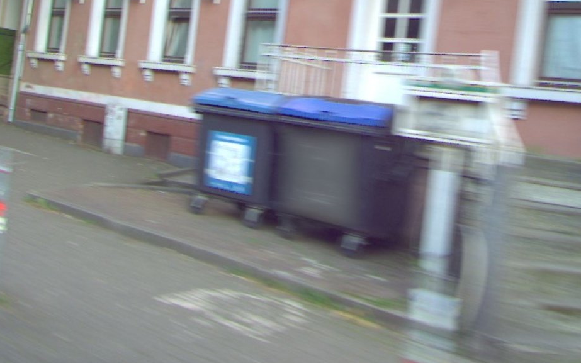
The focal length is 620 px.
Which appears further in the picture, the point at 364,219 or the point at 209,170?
the point at 209,170

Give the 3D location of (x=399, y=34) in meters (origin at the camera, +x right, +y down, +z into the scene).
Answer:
(1.56, -2.01, 8.63)

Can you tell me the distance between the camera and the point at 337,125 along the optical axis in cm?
568

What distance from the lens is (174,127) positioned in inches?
490

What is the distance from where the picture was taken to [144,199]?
7831 millimetres

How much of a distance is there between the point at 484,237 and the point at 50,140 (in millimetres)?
12181

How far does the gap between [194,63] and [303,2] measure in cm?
345

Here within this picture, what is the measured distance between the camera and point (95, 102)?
46.5 feet

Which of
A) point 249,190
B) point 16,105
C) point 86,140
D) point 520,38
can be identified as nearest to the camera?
point 249,190

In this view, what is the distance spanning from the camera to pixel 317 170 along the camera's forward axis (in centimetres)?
598

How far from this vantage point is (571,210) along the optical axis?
4916 millimetres

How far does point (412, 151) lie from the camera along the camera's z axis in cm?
593

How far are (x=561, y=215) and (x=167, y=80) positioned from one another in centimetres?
936

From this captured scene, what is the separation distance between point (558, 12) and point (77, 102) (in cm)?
1094

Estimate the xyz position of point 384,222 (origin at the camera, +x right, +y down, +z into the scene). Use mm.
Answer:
(908, 376, 5954)

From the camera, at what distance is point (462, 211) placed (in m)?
5.33

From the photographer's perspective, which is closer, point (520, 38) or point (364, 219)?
point (364, 219)

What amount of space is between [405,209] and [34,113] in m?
12.2

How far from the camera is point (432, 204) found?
5.24 m

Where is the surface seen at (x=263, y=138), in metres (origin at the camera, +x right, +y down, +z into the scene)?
(-0.27, -0.44, 6.54)

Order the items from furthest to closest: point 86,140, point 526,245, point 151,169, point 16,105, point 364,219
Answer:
point 16,105
point 86,140
point 151,169
point 364,219
point 526,245

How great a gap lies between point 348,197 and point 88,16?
1079cm

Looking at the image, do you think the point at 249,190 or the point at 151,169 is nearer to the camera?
the point at 249,190
